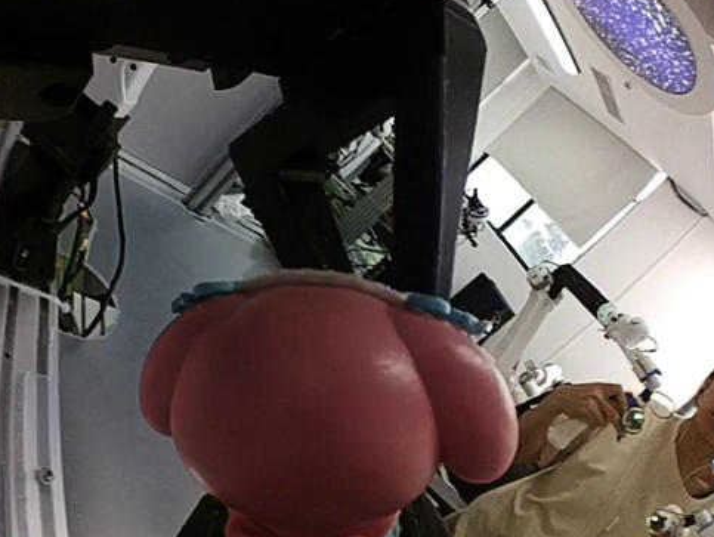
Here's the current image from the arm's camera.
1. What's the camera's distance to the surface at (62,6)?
approximately 6.6 cm
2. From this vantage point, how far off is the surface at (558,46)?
approximately 394.0 cm
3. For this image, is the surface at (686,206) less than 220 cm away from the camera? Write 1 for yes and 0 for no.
0
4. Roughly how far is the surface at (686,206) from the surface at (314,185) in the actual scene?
approximately 501.0 cm
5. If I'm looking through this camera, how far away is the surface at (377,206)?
approximately 325.8 cm
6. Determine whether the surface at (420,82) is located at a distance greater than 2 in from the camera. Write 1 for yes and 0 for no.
1
